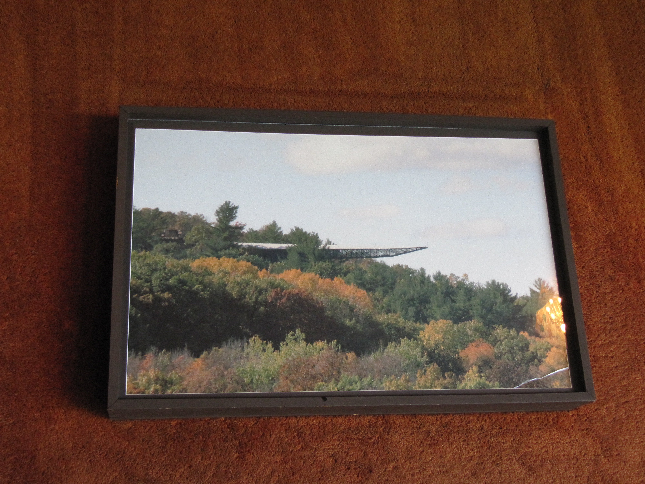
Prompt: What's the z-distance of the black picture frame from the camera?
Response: roughly 1.22 m

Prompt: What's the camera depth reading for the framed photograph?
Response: roughly 1.29 m

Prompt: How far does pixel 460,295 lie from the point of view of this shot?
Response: roughly 1.30 m

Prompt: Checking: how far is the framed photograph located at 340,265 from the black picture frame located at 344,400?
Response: roughly 0.26 m

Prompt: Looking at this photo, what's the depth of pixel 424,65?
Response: roughly 1.44 m

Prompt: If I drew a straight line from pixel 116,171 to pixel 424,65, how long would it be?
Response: roughly 0.71 m

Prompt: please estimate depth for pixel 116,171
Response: roughly 1.31 m

